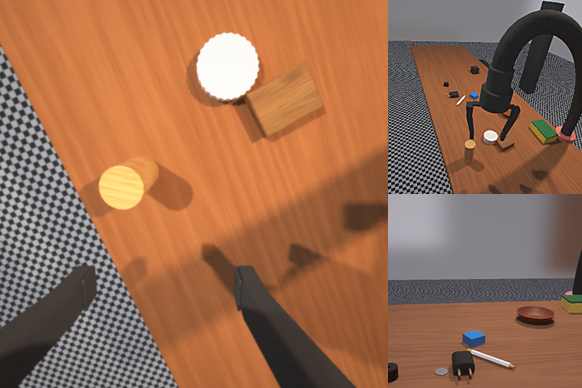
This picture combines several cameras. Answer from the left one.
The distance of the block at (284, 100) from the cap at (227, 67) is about 2.4 inches.
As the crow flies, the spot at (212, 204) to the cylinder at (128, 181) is 4.6 inches.
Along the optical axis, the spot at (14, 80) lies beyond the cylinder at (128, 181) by 34.8 inches.
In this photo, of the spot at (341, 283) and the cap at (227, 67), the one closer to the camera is the cap at (227, 67).
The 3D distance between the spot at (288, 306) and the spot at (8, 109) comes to 50.4 inches.
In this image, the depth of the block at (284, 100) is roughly 10.0 inches.
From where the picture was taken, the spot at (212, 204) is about 11.9 inches away.
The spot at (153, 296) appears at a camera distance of 13.0 inches.
